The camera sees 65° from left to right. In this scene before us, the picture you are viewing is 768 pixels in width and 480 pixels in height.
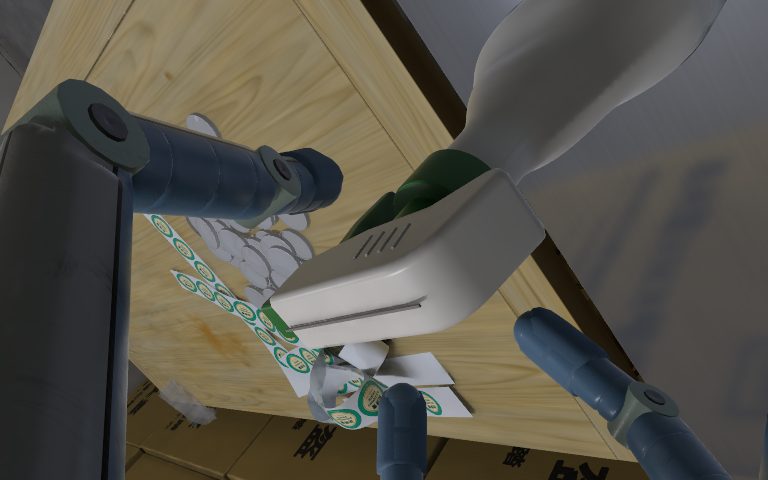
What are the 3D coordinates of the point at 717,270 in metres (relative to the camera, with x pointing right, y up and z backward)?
(0.231, -0.021, -0.420)

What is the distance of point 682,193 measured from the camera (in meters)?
0.397

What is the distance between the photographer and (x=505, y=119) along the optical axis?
0.208 meters

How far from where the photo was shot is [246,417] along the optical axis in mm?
1680

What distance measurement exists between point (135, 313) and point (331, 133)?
1052 mm

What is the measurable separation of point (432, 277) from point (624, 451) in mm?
629

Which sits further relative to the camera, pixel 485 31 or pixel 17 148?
pixel 485 31

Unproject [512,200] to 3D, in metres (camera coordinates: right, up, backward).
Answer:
(0.034, 0.010, -0.159)

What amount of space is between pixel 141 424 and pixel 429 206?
2.330 meters

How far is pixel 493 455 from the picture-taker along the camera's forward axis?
37.85 inches

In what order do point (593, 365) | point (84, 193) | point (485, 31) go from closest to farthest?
1. point (84, 193)
2. point (593, 365)
3. point (485, 31)

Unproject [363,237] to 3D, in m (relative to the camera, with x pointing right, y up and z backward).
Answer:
(-0.006, 0.001, -0.188)

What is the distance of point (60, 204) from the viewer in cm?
6.1

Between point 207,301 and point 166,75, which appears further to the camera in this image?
point 207,301

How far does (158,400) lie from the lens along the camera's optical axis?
2.331 metres

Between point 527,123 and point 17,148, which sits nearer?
point 17,148

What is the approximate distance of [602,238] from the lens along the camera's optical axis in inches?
18.06

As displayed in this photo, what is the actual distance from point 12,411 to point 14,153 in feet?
0.111

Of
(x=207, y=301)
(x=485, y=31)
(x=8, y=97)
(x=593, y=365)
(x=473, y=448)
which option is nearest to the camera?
(x=593, y=365)

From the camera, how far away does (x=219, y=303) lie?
1085mm

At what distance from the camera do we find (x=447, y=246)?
150 millimetres

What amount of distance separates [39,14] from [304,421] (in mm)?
1959
